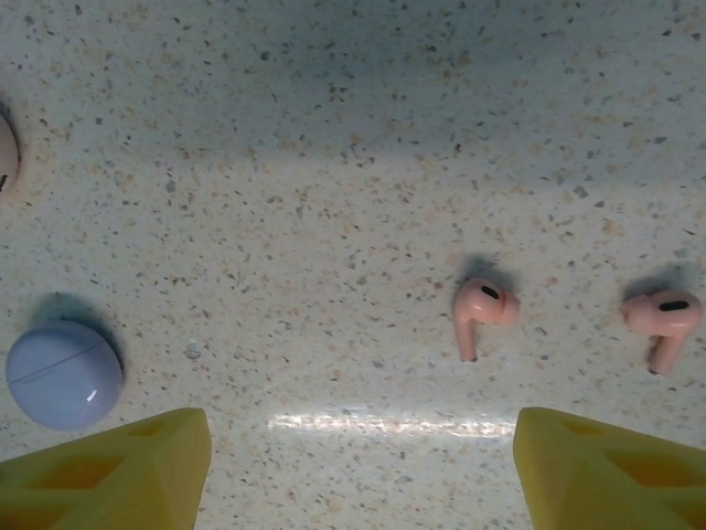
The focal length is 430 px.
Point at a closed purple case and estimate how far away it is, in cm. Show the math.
Position in the image: (62, 374)
Edges: (40, 326), (89, 425)
Span in the image = √((89 - 40)² + (425 - 326)²) = 110 px
Physical span ≈ 4.7 cm
Distance from the camera = focal length · physical span / span in the image = 430 · 4.7 / 110 = 18.4 cm
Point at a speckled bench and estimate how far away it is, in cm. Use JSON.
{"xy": [332, 133], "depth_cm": 15.8}
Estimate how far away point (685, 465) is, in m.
0.066
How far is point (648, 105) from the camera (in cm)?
13.9
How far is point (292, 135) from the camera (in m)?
0.160
